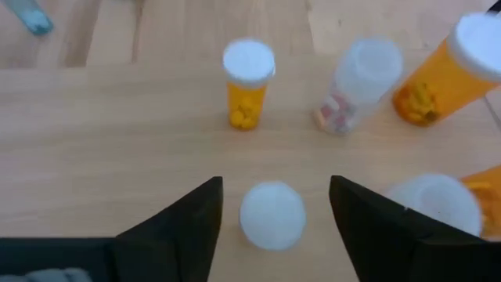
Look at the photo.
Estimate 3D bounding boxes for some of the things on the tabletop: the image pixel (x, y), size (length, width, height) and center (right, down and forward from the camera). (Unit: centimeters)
1. orange pill bottle: [248, 63]; [2.5, 2.5, 6.1]; [-0.3, -2.9, 15.6] cm

